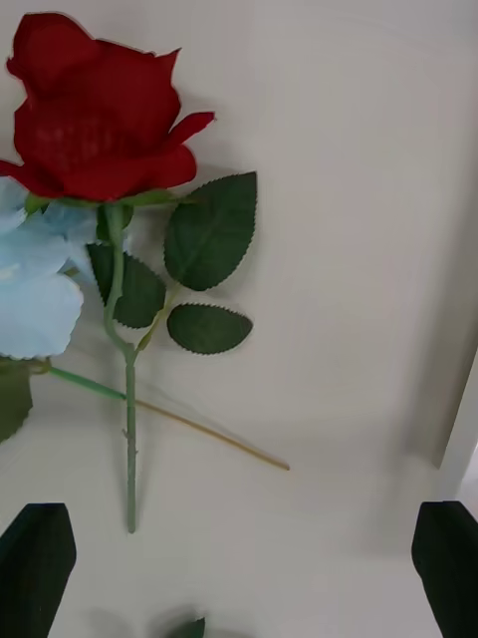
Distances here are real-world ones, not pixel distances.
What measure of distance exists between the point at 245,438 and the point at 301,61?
230mm

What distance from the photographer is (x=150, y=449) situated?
273 millimetres

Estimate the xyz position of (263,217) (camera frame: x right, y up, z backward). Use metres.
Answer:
(0.017, 0.058, -0.223)

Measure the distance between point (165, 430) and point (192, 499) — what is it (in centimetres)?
6.6

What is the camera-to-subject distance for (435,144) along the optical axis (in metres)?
0.216

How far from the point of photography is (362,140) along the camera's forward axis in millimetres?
212

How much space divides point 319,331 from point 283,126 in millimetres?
122

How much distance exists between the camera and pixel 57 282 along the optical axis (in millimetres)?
166

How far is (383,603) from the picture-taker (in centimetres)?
35.5

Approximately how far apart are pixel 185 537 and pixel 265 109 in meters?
0.305

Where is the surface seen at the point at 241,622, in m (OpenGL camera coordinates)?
(0.007, -0.273, -0.349)

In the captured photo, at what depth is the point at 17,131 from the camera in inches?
5.91

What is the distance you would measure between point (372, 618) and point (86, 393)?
13.45 inches

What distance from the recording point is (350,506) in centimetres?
30.9

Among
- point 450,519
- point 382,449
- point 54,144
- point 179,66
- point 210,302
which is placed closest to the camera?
point 450,519

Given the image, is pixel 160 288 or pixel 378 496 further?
pixel 378 496

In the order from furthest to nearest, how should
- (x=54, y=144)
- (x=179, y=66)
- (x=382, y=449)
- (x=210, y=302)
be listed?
1. (x=382, y=449)
2. (x=210, y=302)
3. (x=179, y=66)
4. (x=54, y=144)

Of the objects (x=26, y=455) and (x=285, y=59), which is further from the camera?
(x=26, y=455)

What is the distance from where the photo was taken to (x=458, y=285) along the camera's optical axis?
248 mm

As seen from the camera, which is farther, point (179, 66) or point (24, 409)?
point (24, 409)

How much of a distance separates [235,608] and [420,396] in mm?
248

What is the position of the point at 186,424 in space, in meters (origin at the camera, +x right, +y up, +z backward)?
(-0.032, -0.071, -0.268)

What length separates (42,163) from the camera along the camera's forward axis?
0.150 m
